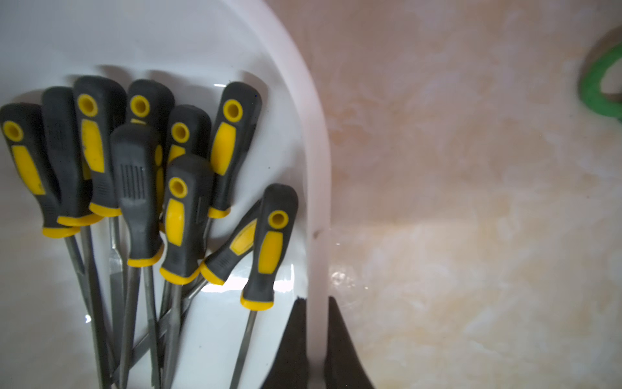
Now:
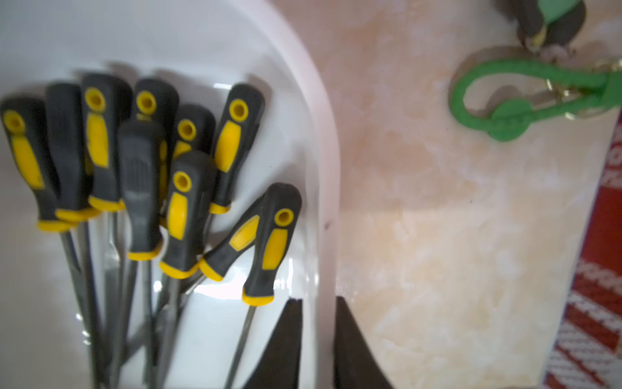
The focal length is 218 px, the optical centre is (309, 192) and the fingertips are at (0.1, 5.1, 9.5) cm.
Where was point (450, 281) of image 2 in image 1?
[552, 283]
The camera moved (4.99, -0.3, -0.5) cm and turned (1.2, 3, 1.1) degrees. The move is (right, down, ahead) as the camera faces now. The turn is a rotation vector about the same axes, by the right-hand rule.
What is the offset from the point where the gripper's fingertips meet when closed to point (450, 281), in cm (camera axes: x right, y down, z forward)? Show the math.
Match in image 1: (552, 283)
Lens distortion: small
Without the rotation = (552, 283) rotated by (-1.2, -3, -1.1) degrees = (531, 279)
Shift in x = 531 − 450 = 81 px
Pixels from centre = 531 − 309 = 222 px
Depth = (focal length × move right − pixels from centre × move ahead) ÷ shift = (218 × 4.99 − 222 × (-0.5)) ÷ 81 = (1087.82 − (-111)) ÷ 81 = 1198.82 ÷ 81 = 14.8 cm
Right of the camera ≈ 9.5 cm
Down from the camera ≈ 5.6 cm
From the fingertips = (right, down, depth) − fingertips = (9.5, 5.6, 14.8) − (0.1, 5.1, 9.5) = (9.4, 0.5, 5.3) cm
Between the fingers? no
